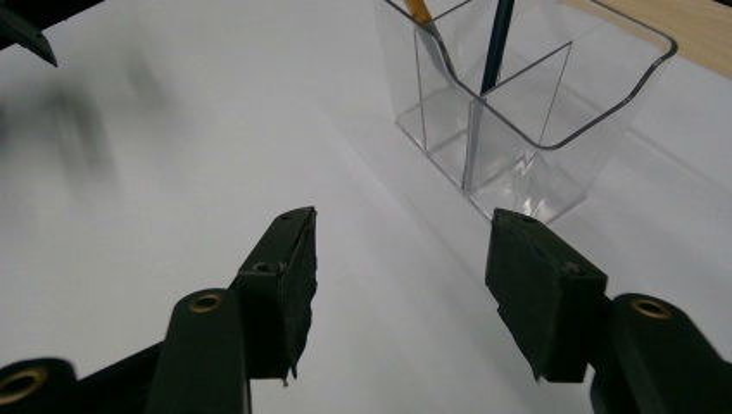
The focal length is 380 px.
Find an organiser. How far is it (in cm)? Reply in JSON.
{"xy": [520, 142], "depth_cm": 14.7}
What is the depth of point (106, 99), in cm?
35.4
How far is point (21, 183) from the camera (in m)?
0.319
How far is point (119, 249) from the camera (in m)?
0.264
